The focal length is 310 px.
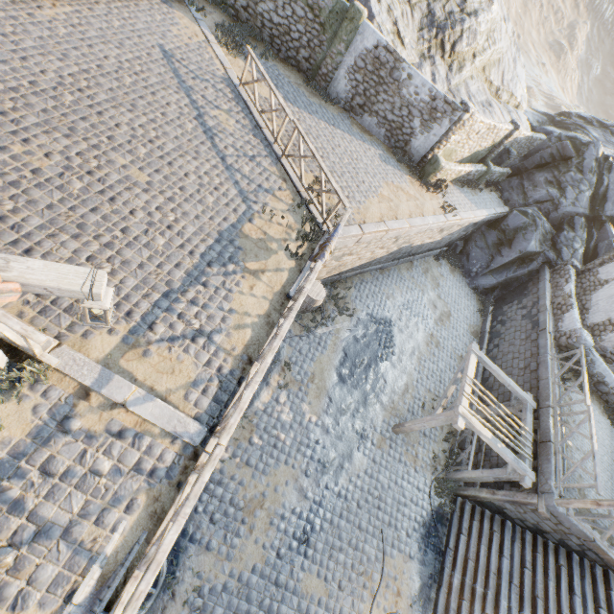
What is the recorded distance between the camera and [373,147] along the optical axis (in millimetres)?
14352

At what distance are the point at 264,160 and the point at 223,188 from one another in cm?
227

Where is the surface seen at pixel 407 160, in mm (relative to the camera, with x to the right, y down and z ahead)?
(4878, -7119, 14938)

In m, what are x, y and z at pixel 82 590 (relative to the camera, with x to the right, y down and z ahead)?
(-2.86, 3.62, 3.92)

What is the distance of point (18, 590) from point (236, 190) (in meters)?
8.54

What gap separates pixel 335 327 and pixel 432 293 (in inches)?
296

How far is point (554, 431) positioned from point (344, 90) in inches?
636

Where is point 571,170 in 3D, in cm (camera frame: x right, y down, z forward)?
(1532, -793, 1780)

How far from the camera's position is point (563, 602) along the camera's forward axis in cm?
895

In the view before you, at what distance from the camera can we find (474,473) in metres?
10.7

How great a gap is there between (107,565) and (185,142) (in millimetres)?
9348

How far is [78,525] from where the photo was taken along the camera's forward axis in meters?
4.22

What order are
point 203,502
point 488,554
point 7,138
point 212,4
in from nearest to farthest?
point 7,138 < point 203,502 < point 488,554 < point 212,4

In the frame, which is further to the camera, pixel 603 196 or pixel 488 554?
pixel 603 196

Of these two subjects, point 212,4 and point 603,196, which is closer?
point 212,4

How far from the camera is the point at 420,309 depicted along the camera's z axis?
15766 mm

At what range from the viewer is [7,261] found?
8.99 ft

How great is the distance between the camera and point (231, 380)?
6.14 meters

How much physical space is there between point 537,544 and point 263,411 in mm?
9978

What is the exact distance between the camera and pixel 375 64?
1313 centimetres

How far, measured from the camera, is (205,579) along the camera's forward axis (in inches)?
278

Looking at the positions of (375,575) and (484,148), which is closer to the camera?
(375,575)

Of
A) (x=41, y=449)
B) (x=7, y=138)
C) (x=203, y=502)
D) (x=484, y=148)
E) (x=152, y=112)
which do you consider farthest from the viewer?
(x=484, y=148)
